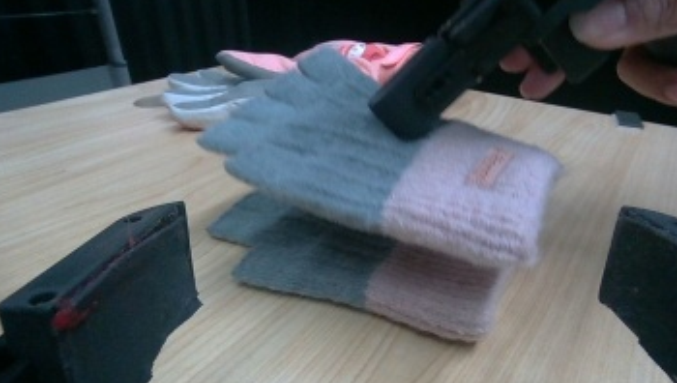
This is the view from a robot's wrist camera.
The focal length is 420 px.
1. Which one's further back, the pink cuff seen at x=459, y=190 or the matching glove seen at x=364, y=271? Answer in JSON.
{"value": "matching glove"}
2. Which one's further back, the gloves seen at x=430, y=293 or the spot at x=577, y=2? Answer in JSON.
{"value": "gloves seen at x=430, y=293"}
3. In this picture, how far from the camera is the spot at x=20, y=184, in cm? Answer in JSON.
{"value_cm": 29.4}
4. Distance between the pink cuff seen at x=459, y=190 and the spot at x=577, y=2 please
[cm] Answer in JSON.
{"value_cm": 7.4}
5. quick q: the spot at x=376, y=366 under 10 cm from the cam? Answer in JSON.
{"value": false}
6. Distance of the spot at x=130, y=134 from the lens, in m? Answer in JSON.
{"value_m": 0.377}
